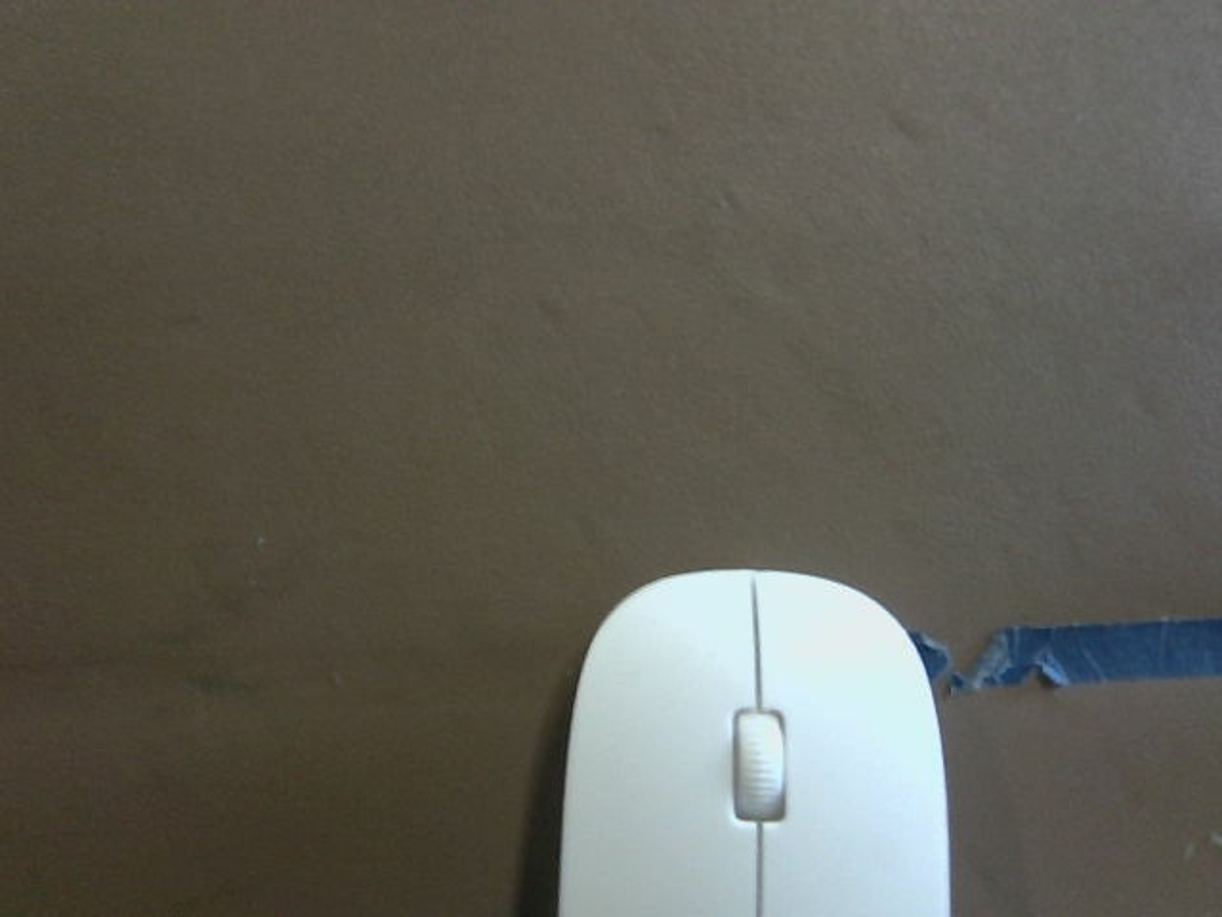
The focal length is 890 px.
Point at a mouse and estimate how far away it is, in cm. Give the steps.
Position in the image: (753, 768)
Edge pixels: (569, 743), (940, 743)
Span in the image = 940 - 569 = 371 px
True span ≈ 5.4 cm
Distance from the camera = focal length * true span / span in the image = 890 * 5.4 / 371 = 13.0 cm
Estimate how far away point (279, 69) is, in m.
0.149
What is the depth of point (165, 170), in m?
0.149
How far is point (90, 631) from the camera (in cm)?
14.9
